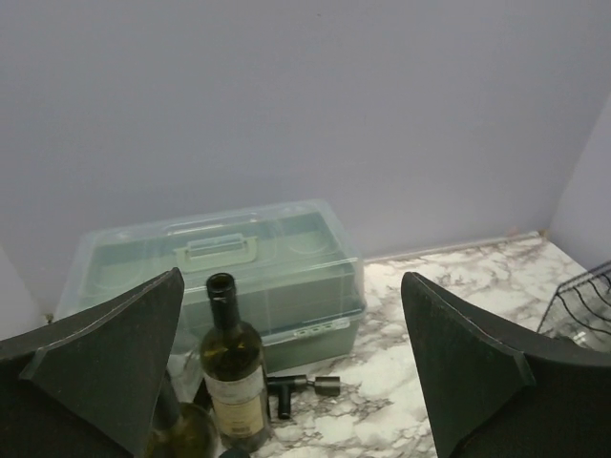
In this image, the farther of the plastic box seen at [296, 266] and the wine bottle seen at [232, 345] from the gripper's fingertips is the plastic box.
Horizontal direction the handle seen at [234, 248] must be moved in the image to align with the gripper: right.
For the handle versus the wine bottle in the camera frame, the vertical direction is up.
